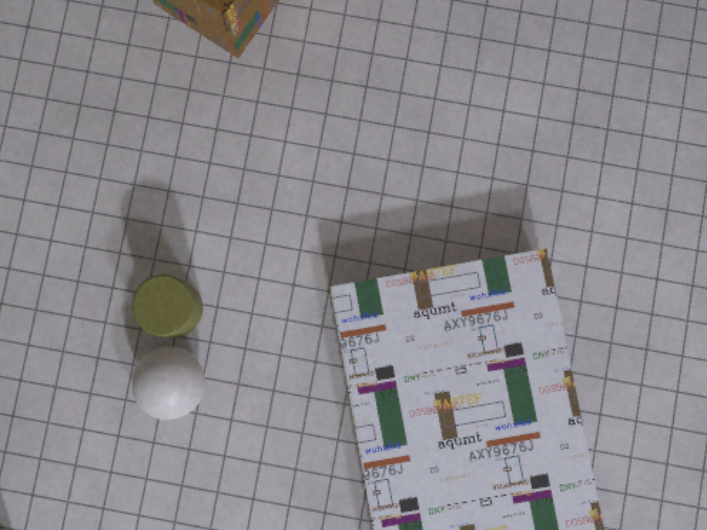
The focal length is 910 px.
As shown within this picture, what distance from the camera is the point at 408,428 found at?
20.93 inches

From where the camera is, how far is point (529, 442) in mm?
532

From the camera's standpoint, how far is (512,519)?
1.731ft

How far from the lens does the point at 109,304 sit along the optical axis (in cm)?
56.1

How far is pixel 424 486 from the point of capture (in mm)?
528

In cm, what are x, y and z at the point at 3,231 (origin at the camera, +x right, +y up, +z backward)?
(-21.9, 2.1, -56.5)

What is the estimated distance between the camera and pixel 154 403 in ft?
1.698

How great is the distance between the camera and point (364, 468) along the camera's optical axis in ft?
1.735

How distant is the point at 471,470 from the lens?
1.738ft

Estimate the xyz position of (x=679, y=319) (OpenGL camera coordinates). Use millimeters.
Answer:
(200, -34, -568)

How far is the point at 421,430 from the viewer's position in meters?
0.532
